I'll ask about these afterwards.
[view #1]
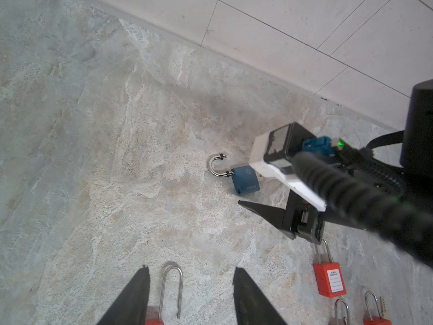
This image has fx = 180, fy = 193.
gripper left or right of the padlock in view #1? left
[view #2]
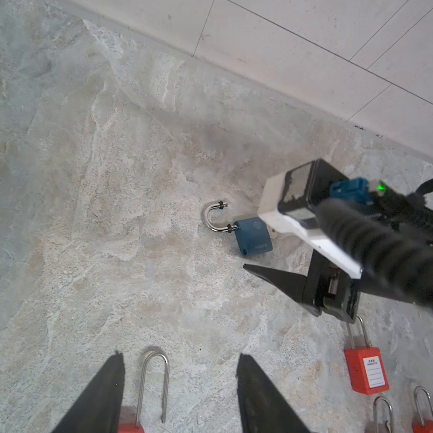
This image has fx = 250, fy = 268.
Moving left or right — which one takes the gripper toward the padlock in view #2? right
